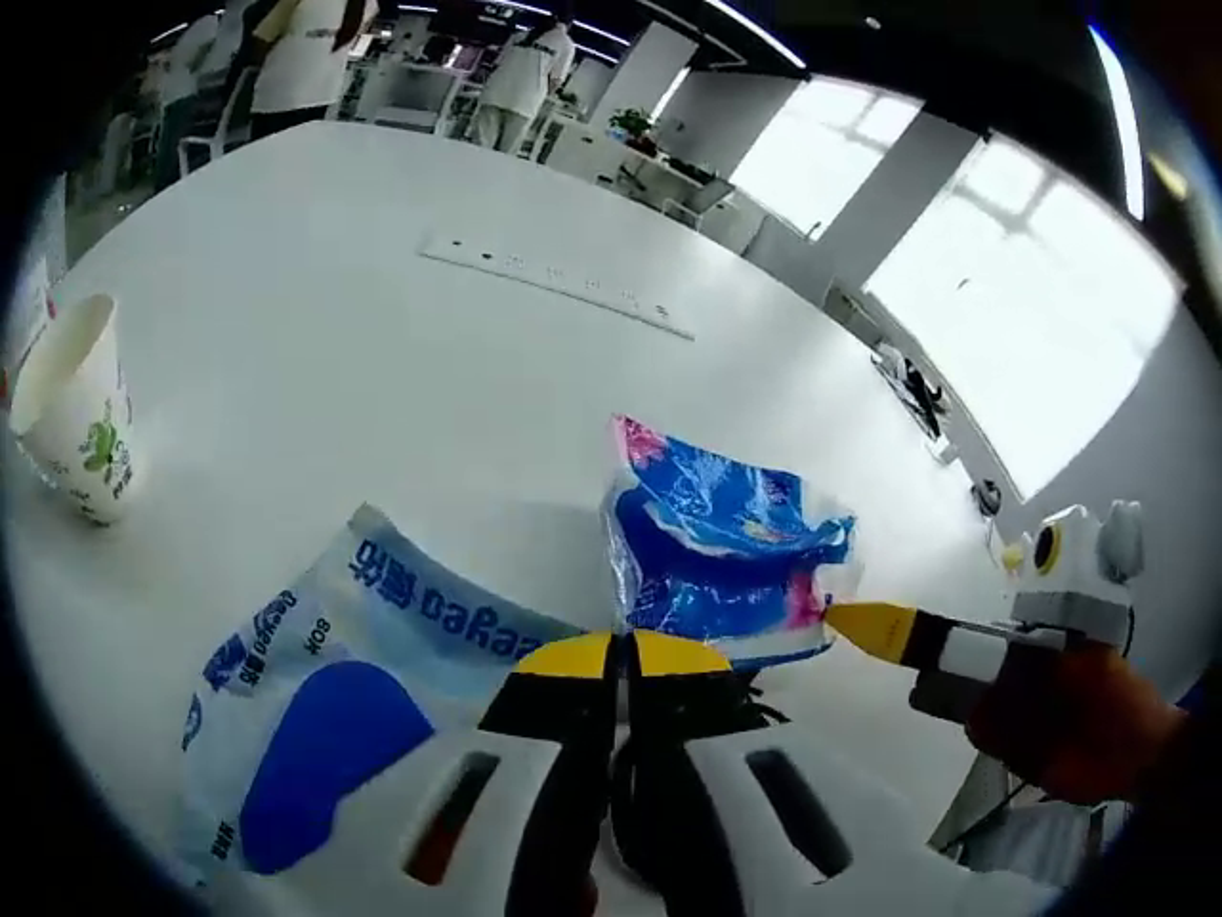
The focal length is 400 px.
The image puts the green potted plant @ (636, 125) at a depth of 2.512 metres.
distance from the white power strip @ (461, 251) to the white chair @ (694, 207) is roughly 2.936 metres
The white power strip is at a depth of 0.311 metres.
